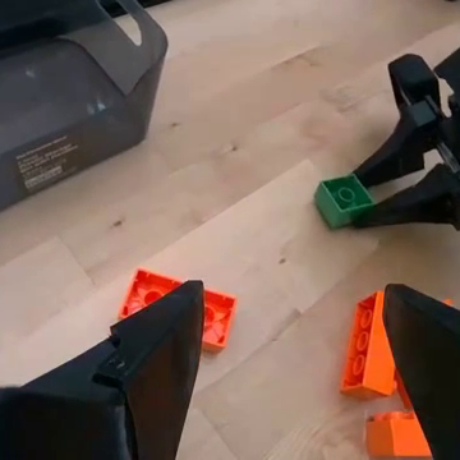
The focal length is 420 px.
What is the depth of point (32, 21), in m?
0.317
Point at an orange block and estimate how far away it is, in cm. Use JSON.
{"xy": [368, 381], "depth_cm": 25.0}
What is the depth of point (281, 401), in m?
0.262
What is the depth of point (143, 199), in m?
0.299
